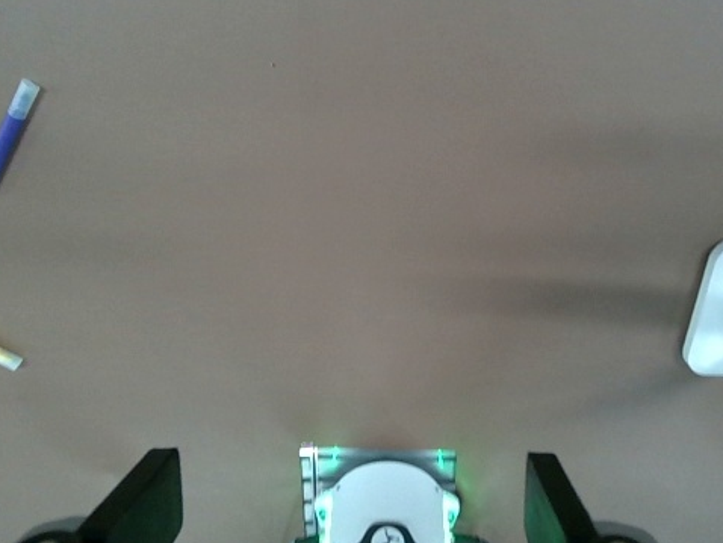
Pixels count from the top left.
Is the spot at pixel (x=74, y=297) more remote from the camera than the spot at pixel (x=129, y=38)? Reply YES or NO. YES
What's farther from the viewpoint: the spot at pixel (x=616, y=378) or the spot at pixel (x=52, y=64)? spot at pixel (x=616, y=378)
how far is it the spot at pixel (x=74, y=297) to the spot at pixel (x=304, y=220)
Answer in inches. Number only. 10.8
